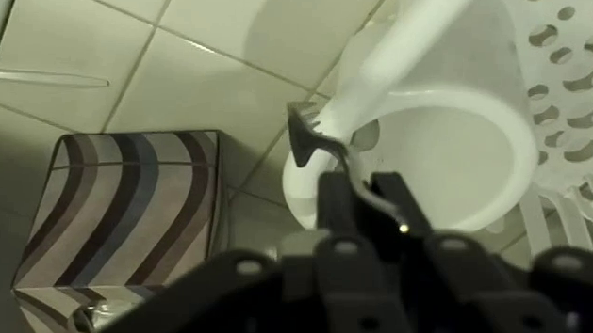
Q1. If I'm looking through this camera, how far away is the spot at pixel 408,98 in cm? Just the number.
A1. 31.9

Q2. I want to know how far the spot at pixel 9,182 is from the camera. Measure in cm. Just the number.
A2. 51.3

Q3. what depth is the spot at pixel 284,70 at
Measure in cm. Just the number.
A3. 44.3

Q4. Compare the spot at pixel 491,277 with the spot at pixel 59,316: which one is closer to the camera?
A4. spot at pixel 491,277

